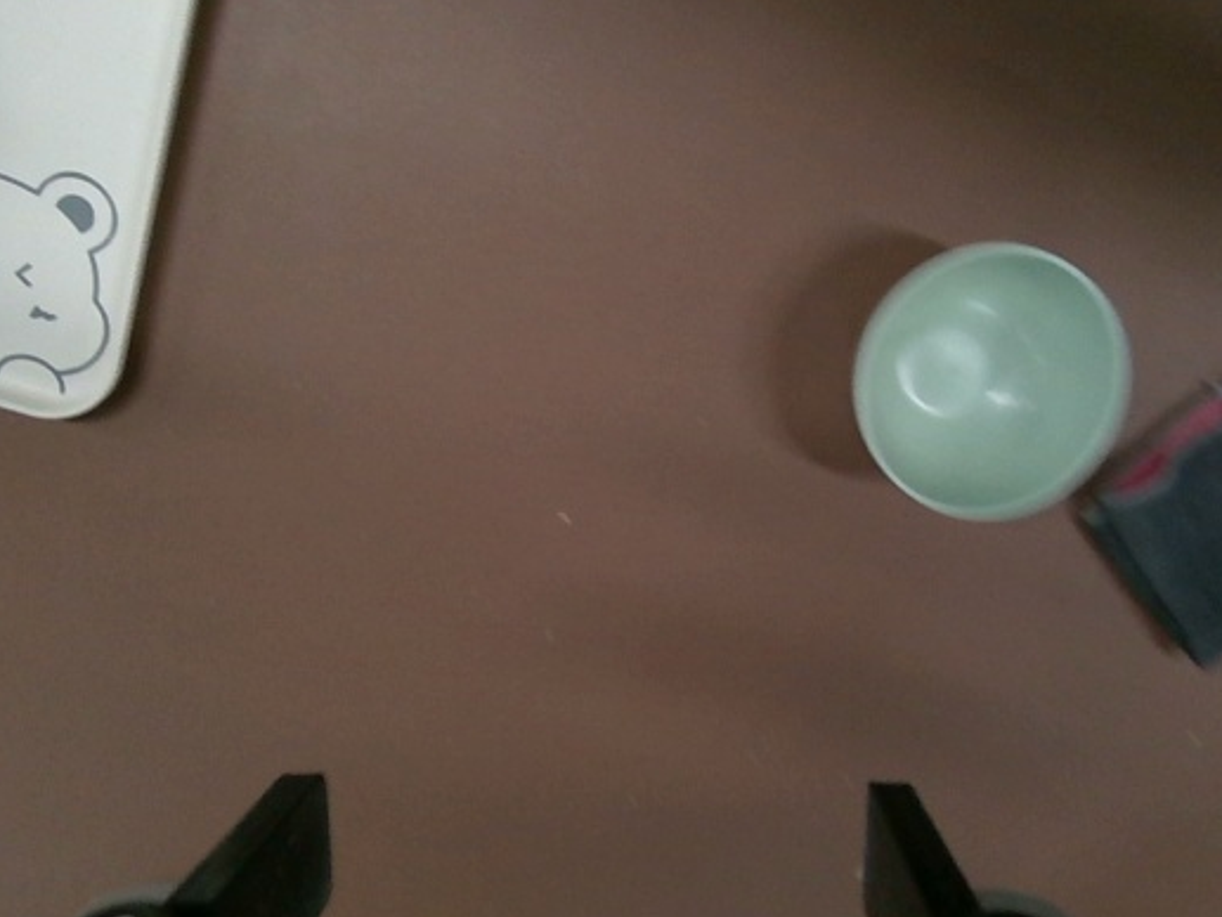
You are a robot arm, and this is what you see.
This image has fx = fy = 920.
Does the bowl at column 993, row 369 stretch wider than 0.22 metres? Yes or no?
no

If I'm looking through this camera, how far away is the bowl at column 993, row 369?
Measured from the camera, the bowl at column 993, row 369 is 43.7 centimetres away.

